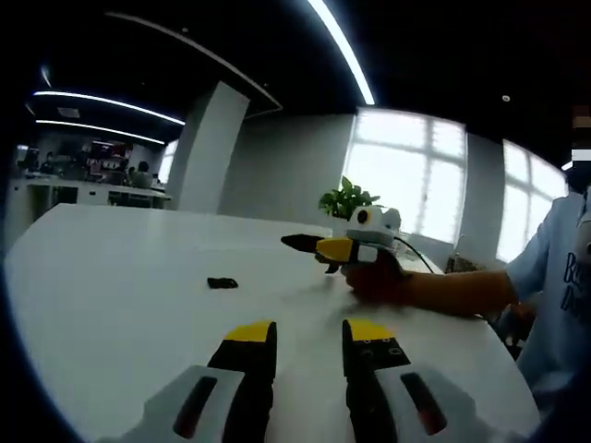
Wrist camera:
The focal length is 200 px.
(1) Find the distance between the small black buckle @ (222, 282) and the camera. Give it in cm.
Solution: 24.5 cm.
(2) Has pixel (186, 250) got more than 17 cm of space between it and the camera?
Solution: Yes.
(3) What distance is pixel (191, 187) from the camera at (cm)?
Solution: 241.9 cm.
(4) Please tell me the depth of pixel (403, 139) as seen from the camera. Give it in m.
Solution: 2.086 m.
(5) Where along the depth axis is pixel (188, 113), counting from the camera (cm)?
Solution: 239.4 cm.
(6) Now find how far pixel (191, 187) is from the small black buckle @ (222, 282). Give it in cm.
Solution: 271.5 cm.
